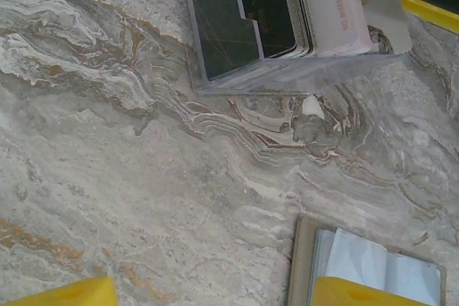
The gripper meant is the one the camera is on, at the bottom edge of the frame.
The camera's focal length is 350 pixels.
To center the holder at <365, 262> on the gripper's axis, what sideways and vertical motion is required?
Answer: Move 10.8 cm right and 9.6 cm down.
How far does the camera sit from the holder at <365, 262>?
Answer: Depth: 24.5 cm.
